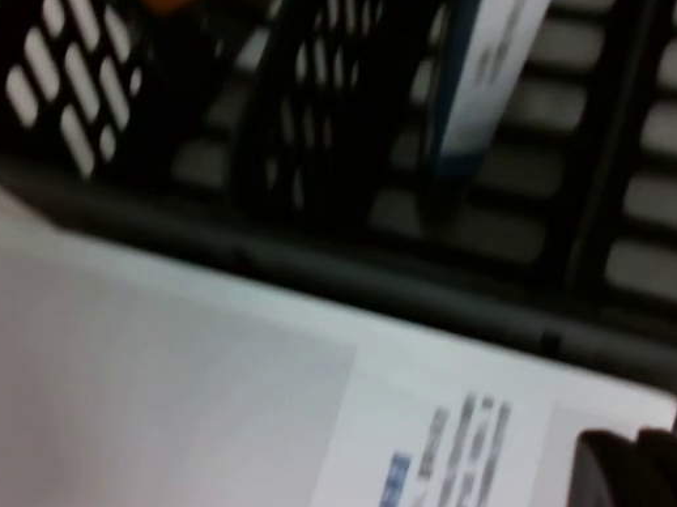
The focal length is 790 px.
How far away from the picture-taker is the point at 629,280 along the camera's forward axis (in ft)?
0.83

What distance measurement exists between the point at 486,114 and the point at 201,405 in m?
0.12

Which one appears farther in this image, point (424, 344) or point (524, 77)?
point (524, 77)

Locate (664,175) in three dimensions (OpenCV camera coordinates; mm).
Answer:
(105, -25, 262)

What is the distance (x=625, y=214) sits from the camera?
260 millimetres

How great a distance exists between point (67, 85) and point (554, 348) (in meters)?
0.17

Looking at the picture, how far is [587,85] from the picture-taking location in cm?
27.7

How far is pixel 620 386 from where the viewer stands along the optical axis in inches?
7.57

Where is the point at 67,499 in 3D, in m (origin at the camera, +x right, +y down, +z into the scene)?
(-0.073, 0.067, 0.212)

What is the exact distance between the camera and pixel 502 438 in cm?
19.4

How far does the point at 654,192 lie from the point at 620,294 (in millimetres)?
36

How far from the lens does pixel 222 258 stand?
227 millimetres

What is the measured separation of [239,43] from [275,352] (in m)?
0.14

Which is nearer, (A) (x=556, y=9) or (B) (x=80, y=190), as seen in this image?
(B) (x=80, y=190)

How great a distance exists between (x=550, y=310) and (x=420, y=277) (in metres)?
0.03

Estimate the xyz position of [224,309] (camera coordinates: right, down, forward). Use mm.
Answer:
(-32, 16, 220)

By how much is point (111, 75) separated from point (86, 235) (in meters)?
0.06

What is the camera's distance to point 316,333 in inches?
8.35

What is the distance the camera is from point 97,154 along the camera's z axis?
263 millimetres

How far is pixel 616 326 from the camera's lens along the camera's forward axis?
178mm

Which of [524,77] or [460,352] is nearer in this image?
[460,352]
